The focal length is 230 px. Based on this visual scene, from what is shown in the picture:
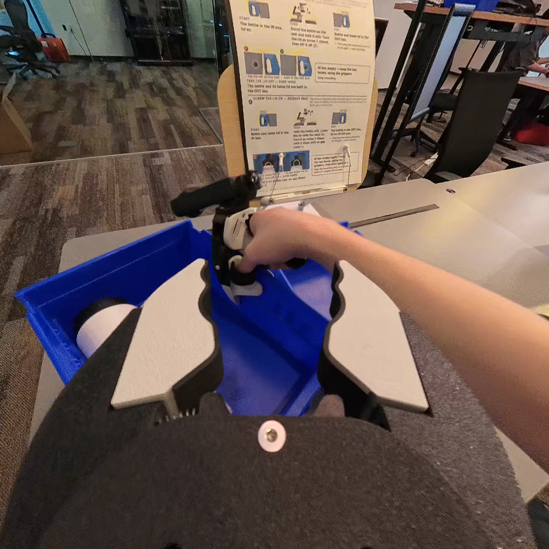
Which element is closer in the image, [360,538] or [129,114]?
[360,538]

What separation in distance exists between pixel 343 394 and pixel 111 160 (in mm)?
2963

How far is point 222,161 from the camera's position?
2413mm

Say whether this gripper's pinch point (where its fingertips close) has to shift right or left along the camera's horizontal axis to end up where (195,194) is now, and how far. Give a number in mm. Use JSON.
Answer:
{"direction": "left", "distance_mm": 97}

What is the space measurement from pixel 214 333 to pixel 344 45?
587 millimetres

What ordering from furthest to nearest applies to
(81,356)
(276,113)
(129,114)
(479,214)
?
(129,114) → (479,214) → (276,113) → (81,356)

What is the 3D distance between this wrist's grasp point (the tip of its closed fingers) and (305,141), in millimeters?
428

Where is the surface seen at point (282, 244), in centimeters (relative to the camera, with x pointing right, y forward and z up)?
(0.8, 23.5, 3.1)

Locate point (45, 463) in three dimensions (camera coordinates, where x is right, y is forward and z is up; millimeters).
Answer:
(-47, 48, -39)

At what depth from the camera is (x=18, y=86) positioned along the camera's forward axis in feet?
11.452

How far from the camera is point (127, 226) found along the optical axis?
5.469 feet

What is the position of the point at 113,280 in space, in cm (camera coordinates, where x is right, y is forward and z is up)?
(-21.9, 31.3, -0.8)

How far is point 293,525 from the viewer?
0.038m

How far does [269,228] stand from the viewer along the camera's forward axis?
9.53 inches

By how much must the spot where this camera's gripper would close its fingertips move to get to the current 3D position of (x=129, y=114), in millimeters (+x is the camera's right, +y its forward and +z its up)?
(-1949, 2945, 2138)

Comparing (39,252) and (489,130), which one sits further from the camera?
(39,252)

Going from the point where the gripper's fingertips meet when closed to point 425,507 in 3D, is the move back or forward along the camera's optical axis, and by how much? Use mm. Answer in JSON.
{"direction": "back", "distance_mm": 104}

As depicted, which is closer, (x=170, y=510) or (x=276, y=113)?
(x=170, y=510)

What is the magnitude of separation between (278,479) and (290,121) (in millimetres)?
523

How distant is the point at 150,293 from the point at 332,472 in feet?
1.273

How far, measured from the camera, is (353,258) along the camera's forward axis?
8.15 inches

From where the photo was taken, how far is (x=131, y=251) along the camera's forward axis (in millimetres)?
311

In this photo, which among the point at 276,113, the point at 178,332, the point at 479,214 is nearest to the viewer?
the point at 178,332

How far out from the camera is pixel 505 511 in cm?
4.3

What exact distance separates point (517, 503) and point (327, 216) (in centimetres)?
70.9

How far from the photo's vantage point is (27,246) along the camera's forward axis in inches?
58.18

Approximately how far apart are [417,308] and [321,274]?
367mm
